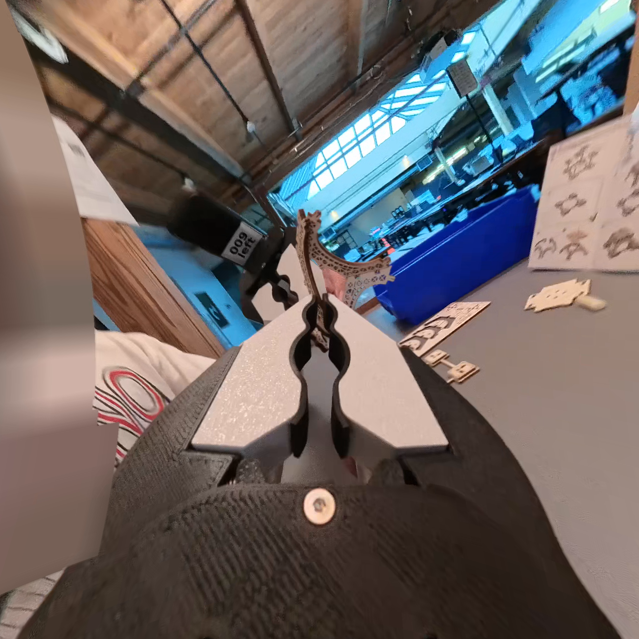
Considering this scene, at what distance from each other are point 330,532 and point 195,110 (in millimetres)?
4486

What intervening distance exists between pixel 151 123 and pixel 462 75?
345.1 cm

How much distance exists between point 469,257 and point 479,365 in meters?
0.25

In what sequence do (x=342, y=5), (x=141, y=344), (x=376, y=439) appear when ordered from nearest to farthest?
1. (x=376, y=439)
2. (x=141, y=344)
3. (x=342, y=5)

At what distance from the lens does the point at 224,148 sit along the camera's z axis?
14.097ft

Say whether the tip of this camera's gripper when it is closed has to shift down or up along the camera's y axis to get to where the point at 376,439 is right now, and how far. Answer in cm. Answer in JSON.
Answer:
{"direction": "down", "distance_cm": 4.4}

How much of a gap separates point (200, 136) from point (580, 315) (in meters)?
4.20

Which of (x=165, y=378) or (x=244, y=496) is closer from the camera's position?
(x=244, y=496)

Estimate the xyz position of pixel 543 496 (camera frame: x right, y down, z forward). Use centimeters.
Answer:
(12.7, 10.0, 15.2)

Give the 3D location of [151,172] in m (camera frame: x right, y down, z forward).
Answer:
(-2.383, -2.080, 3.805)

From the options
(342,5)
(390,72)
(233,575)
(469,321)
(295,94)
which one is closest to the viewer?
(233,575)

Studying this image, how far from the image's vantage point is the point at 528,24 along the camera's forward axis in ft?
14.90

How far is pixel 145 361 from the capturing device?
0.40 metres

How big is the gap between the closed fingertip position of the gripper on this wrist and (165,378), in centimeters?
36.3

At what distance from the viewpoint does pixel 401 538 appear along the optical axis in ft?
0.15

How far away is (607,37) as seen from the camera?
12.450ft

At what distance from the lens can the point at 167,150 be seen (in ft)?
11.89

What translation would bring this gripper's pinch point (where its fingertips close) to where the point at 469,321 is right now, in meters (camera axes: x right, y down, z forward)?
(0.215, 0.018, 0.232)

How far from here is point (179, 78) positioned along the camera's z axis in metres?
2.86

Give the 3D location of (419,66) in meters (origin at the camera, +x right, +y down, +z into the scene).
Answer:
(1.737, -4.388, 4.641)

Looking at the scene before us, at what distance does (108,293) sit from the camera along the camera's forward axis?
2.867ft

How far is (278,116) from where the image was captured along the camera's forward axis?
4.41m

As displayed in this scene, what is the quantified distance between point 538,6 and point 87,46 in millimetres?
6545

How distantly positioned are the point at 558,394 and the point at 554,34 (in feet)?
23.82

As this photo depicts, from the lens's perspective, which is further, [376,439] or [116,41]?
[116,41]

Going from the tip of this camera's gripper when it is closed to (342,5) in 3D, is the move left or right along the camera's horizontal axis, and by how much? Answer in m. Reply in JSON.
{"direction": "right", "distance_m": 0.288}
